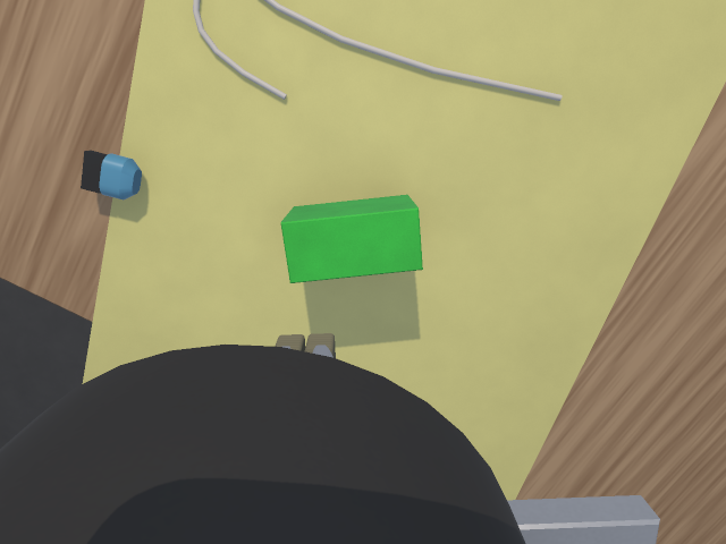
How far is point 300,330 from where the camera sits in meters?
0.34

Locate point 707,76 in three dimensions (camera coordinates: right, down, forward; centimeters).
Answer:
(21.5, -12.2, 29.0)

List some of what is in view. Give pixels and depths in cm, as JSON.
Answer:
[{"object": "box", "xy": [352, 238], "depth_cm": 25.8}, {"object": "plug", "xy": [110, 175], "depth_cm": 28.4}]

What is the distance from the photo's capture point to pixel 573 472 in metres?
0.38

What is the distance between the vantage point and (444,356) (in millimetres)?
344

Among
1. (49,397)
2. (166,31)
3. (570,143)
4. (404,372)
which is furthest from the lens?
(49,397)

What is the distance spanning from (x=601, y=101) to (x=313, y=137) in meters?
0.18

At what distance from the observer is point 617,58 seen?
286 mm

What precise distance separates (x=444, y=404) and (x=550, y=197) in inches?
6.67

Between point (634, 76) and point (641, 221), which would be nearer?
point (634, 76)

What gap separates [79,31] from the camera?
0.913ft

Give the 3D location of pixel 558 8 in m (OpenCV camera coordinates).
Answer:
(0.117, -0.158, 0.278)

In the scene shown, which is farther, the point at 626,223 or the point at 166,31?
the point at 626,223

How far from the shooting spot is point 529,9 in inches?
10.94

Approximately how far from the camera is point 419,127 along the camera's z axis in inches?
11.67

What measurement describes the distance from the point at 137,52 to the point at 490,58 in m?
0.21

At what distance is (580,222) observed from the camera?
316mm

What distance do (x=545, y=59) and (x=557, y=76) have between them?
13 millimetres
